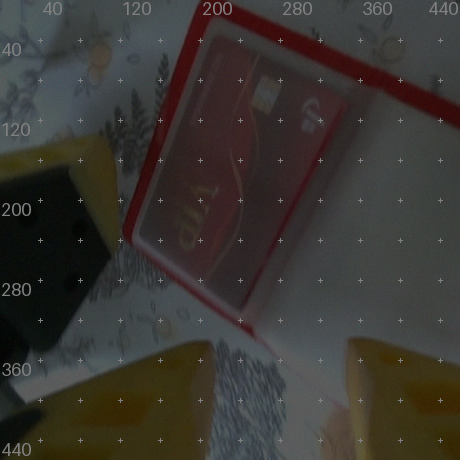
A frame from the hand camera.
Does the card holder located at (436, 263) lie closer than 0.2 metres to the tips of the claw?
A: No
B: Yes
B
